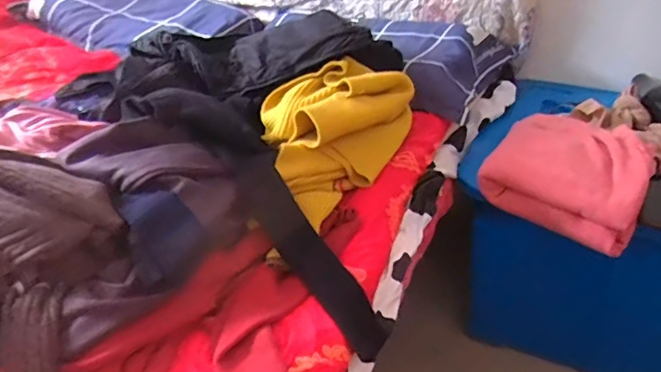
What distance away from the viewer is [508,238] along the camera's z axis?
3.452ft

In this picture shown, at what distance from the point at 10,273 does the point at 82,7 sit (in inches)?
41.15

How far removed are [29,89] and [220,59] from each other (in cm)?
55.2

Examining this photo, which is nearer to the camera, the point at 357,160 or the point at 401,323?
the point at 357,160

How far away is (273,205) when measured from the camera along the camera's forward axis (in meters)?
0.756

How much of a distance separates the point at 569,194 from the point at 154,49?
801mm

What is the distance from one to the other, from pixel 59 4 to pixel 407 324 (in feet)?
4.146

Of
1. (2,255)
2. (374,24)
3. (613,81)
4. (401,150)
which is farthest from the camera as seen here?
(613,81)

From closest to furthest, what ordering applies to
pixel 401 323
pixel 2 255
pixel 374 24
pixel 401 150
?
pixel 2 255
pixel 401 150
pixel 401 323
pixel 374 24

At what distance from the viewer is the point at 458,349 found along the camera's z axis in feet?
3.875

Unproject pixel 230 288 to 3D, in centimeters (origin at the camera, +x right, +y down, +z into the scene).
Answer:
(-13.0, 13.4, 70.1)

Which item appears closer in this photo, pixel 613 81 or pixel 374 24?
pixel 374 24

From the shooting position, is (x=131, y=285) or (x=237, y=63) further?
(x=237, y=63)

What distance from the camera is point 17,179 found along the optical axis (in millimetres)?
665

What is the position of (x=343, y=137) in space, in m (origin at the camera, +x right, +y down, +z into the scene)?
(0.021, -0.079, 0.855)

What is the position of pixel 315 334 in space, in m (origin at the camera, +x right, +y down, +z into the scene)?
(-0.018, 0.182, 0.649)

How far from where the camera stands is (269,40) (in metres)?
0.999

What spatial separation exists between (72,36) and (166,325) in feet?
3.699

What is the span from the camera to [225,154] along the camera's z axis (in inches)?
30.92

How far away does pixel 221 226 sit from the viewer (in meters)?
0.712

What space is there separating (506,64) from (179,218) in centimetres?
91.0

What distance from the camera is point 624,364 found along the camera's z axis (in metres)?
1.090

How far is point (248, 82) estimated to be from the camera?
3.239 ft
